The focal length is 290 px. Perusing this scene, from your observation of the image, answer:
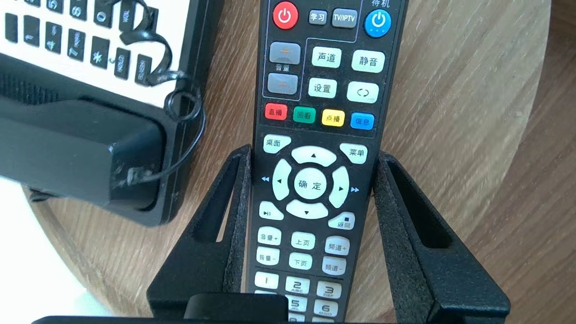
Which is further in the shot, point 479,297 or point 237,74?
point 237,74

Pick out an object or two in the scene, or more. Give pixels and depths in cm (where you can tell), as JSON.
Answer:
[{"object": "round wooden worktop", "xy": [472, 112]}, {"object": "black telephone", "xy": [90, 54], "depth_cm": 15.5}, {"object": "remote control", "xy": [315, 112], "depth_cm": 11.4}]

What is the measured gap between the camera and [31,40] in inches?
6.32

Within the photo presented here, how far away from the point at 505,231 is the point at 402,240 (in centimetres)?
17.0

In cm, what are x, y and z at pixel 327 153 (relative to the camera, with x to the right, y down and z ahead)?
(1.6, -0.5, 11.9)

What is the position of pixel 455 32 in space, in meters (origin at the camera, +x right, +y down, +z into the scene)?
(0.077, -0.062, 0.134)

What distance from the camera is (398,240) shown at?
0.092 m

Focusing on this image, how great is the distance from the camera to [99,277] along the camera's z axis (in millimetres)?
248

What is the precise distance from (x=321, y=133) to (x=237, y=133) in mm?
77

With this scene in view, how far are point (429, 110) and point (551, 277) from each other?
16.4 centimetres

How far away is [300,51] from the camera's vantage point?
4.27 inches

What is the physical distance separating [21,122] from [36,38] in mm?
57

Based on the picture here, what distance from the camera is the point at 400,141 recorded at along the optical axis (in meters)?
0.151

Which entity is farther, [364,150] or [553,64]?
[553,64]

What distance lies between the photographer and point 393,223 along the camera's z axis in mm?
97

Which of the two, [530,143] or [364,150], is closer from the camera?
[364,150]

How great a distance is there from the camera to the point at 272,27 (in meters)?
0.108

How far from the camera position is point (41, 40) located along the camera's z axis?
16.0 centimetres
